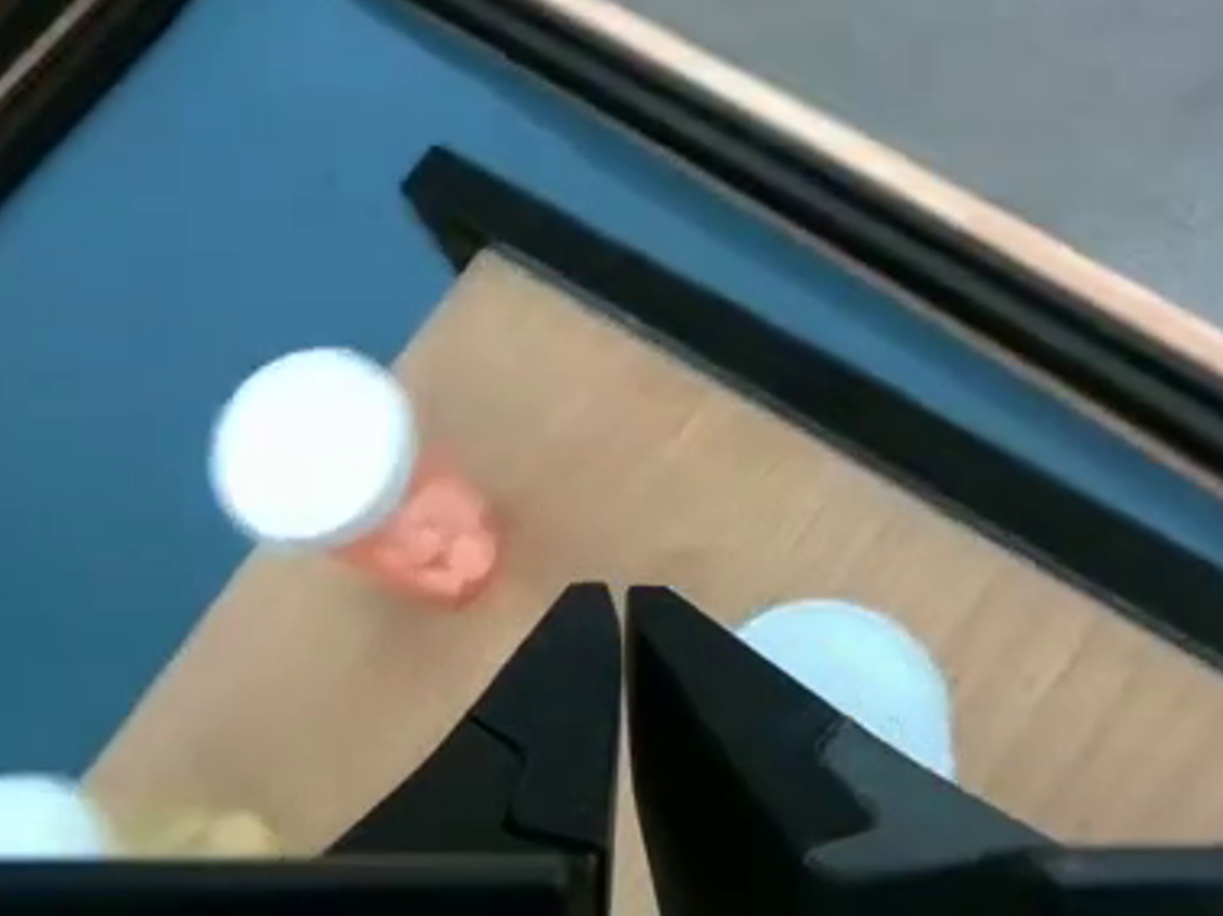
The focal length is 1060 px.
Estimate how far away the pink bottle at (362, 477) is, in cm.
14.0
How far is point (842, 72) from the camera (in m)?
1.28
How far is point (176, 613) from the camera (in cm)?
36.6
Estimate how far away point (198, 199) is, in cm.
42.1
